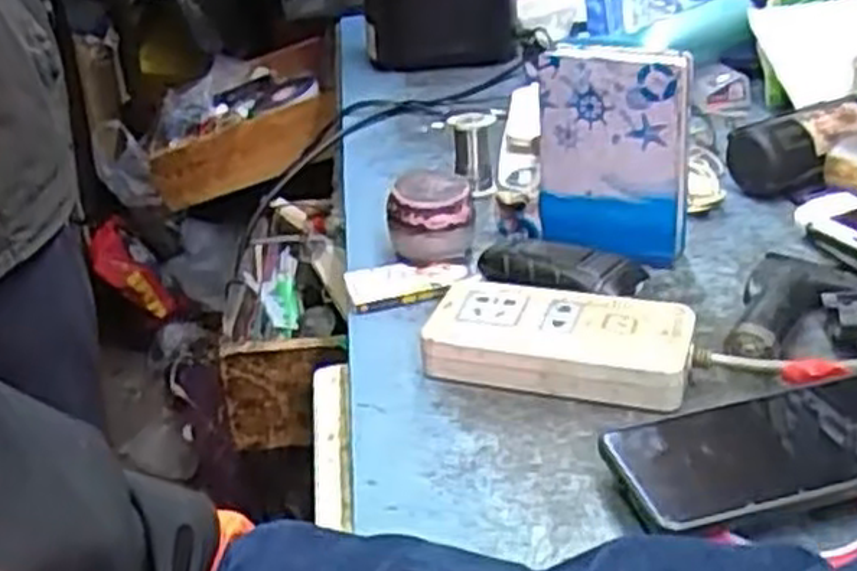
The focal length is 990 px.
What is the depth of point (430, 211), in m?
0.688
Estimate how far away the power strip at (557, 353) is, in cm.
57.3
